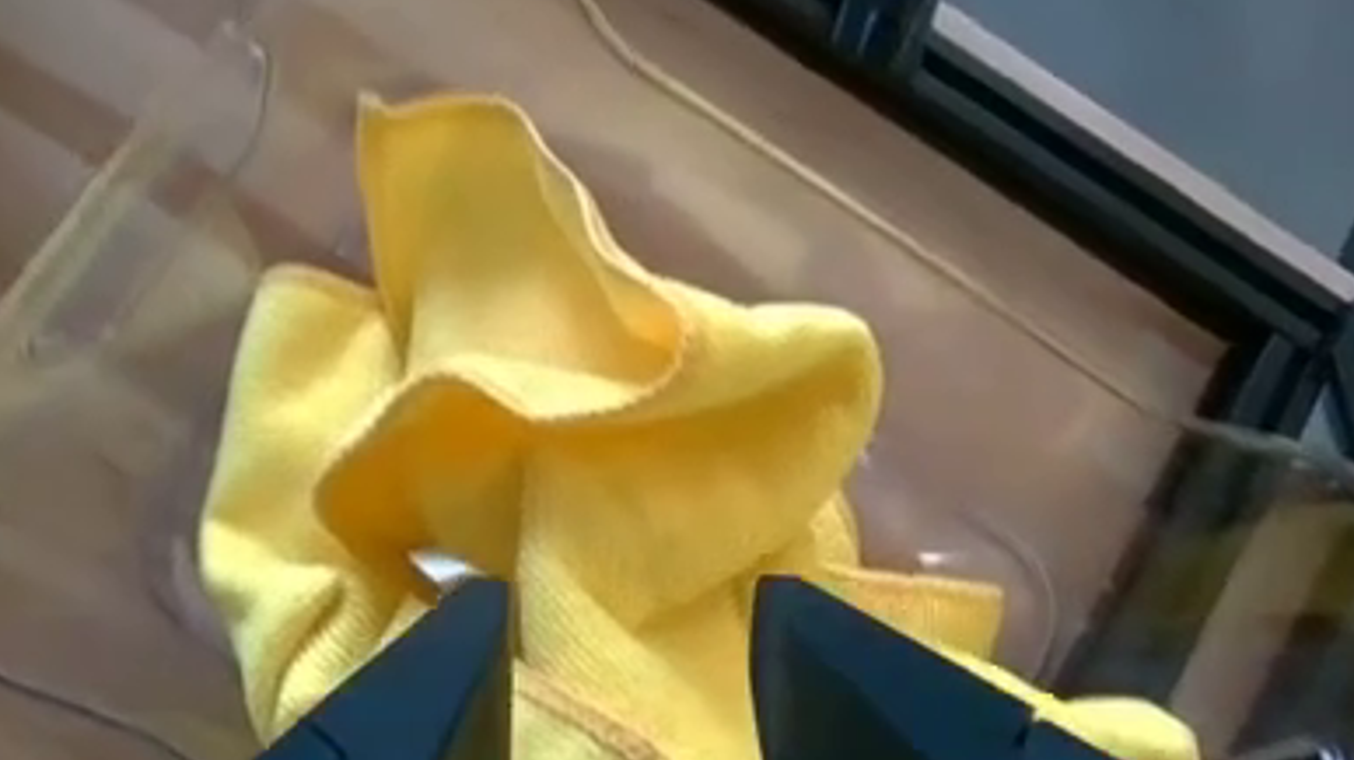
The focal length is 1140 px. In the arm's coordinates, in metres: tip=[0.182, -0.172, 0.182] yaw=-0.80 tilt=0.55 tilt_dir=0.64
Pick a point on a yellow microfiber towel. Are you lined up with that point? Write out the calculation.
Yellow microfiber towel: at (558, 422)
Going straight down, the gripper lands at: (557, 635)
Error right in the image ≈ 0.001 m
Error up in the image ≈ 0.038 m
Image right, in the arm's axes = (cos(yaw), sin(yaw)) = (cos(-0.80), sin(-0.80)) = (0.697, -0.717)
Image up, in the arm's axes = (-sin(yaw), cos(yaw)) = (0.717, 0.697)
Move = error right * image right + error up * image up = 0.001 * (0.697, -0.717) + 0.038 * (0.717, 0.697) = (0.028, 0.026) m
Goal = tip + move = (0.182, -0.172) + (0.028, 0.026) = (0.210, -0.146) m
Distance to move = sqrt(0.028^2 + 0.026^2) = 0.038 m
Lined up (within 0.02 m)? 0.038 >= 0.02, so no
